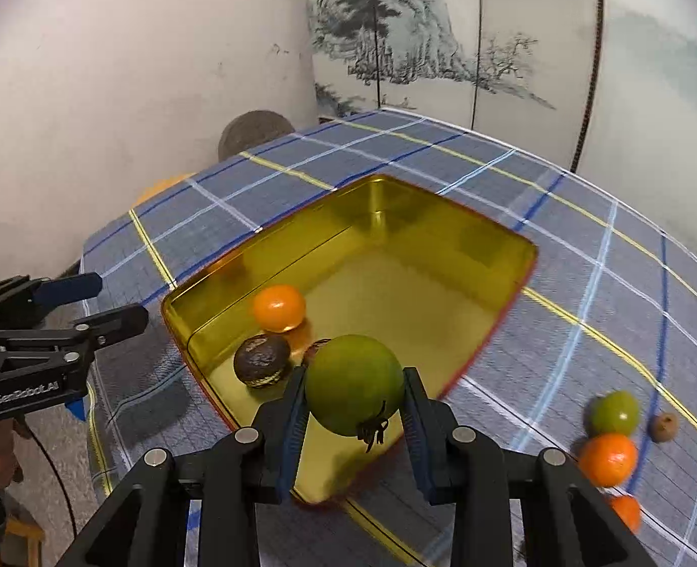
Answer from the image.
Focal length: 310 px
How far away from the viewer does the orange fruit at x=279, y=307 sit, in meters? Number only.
0.210

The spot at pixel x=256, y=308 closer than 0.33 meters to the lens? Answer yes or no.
yes

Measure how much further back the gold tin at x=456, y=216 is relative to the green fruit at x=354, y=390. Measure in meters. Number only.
0.166

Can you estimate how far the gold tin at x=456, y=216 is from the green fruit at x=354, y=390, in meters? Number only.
0.212

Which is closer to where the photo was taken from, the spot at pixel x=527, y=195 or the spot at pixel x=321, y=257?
spot at pixel x=321, y=257

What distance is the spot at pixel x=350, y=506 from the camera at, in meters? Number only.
0.141

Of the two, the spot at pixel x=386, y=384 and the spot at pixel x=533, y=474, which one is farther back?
spot at pixel x=386, y=384

